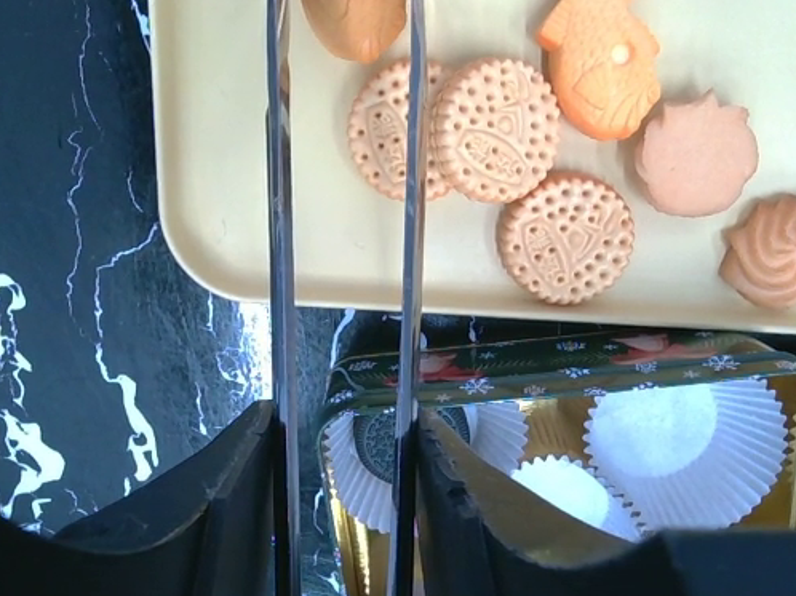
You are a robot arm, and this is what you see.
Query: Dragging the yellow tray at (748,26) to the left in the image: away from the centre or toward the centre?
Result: toward the centre
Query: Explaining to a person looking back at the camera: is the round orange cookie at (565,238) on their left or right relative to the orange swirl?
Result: right
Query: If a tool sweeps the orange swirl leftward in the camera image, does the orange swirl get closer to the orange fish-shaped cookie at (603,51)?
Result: yes
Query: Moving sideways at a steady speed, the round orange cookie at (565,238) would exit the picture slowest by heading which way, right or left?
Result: left
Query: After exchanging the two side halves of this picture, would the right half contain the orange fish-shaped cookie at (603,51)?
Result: no
